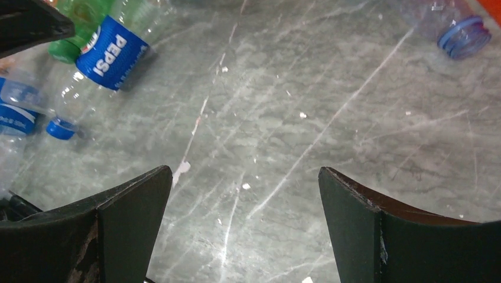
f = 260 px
Q: Where should a robot be, right or left of the green bottle at (87,23), to pull it away from the side edge of the picture it's nearest?
A: right
Q: If the gripper's lateral error is its position minus the green bottle at (87,23)'s, with rightward positive in the camera view, is that error negative or positive?
A: positive
